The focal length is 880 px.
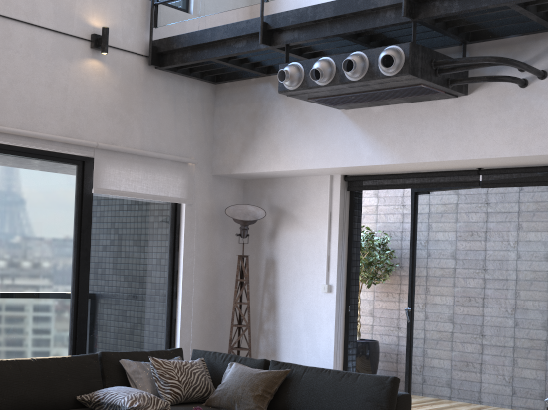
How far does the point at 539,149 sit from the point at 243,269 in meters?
2.58

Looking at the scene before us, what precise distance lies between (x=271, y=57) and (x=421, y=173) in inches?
54.1

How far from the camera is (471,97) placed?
5.84 meters

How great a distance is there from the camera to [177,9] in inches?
259

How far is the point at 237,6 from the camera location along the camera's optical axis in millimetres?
6189

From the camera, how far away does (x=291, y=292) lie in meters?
7.12

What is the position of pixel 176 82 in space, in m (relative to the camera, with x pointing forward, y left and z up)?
(6.95, 0.76, 0.96)

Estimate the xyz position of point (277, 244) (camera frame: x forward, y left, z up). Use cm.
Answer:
(726, -3, -32)

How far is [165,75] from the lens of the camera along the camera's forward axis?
6856 mm

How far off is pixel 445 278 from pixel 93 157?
115 inches

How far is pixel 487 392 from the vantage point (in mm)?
6676

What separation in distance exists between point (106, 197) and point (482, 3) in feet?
9.69

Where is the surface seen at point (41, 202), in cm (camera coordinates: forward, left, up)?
(602, 161, 2)

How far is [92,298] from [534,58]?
338cm

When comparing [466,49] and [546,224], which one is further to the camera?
[546,224]

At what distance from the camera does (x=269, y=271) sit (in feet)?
23.9

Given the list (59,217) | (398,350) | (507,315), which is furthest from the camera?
(398,350)

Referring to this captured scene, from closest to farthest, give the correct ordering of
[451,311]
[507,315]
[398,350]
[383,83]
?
[383,83] < [507,315] < [451,311] < [398,350]

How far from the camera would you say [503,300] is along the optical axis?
261 inches

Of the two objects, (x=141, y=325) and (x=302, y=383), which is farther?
(x=141, y=325)

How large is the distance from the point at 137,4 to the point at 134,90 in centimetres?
64

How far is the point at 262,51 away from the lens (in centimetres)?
634

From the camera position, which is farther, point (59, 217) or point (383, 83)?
point (59, 217)
